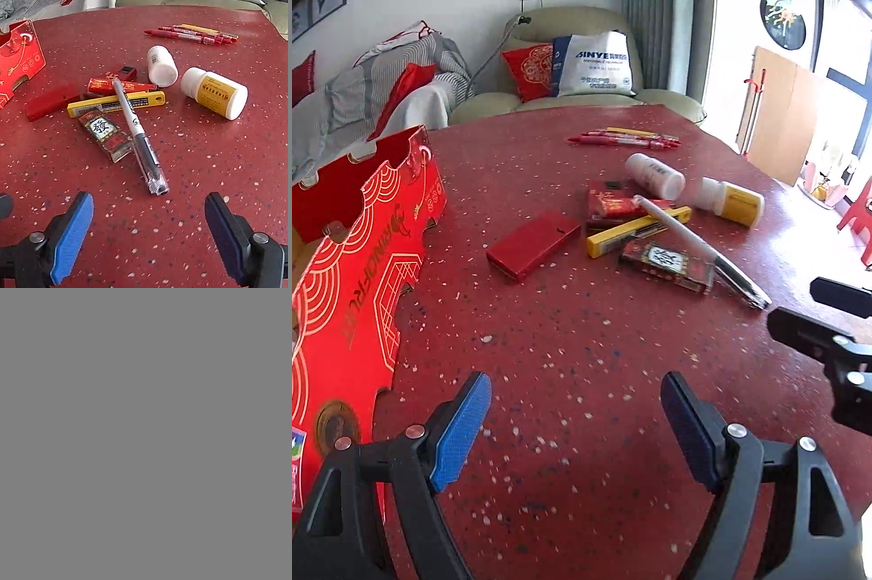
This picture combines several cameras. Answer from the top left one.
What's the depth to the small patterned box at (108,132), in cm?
18.8

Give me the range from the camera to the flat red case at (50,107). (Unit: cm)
22.8

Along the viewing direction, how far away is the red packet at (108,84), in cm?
22.3

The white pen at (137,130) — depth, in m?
0.178

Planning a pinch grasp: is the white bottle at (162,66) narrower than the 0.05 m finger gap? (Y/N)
Y.

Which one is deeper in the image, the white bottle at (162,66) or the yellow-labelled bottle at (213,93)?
white bottle

